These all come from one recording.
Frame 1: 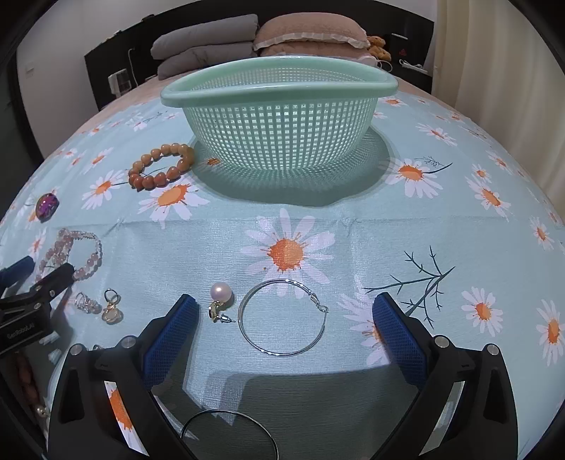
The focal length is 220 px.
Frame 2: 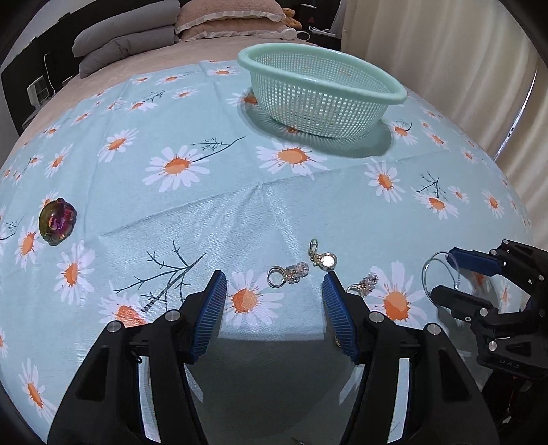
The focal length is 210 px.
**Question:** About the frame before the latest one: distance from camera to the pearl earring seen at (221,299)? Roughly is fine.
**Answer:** The camera sees the pearl earring seen at (221,299) at a depth of 10 centimetres.

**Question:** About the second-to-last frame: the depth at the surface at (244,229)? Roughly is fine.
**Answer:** The camera is separated from the surface at (244,229) by 13 centimetres.

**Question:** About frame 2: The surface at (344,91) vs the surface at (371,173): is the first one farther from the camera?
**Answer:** nope

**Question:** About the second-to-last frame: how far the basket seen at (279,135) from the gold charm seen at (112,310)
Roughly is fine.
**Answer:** As the crow flies, the basket seen at (279,135) to the gold charm seen at (112,310) is 15 centimetres.

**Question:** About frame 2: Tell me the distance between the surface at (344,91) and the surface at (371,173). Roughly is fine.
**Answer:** The distance of the surface at (344,91) from the surface at (371,173) is about 9 centimetres.

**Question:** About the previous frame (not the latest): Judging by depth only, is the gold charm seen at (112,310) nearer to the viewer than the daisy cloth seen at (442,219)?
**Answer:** yep

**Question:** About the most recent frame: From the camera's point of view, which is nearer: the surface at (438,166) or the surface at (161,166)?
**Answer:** Of the surface at (161,166) and the surface at (438,166), the one nearer the lens is the surface at (161,166).

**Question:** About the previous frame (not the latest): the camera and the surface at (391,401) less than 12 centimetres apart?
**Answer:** yep

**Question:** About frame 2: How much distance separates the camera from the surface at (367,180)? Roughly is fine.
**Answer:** Looking through the camera, the surface at (367,180) is about 19 centimetres away.

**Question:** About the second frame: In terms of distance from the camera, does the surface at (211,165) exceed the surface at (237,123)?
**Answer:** nope

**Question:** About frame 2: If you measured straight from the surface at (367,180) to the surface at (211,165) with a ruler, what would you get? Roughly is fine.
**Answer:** The direct distance between the surface at (367,180) and the surface at (211,165) works out to 14 centimetres.

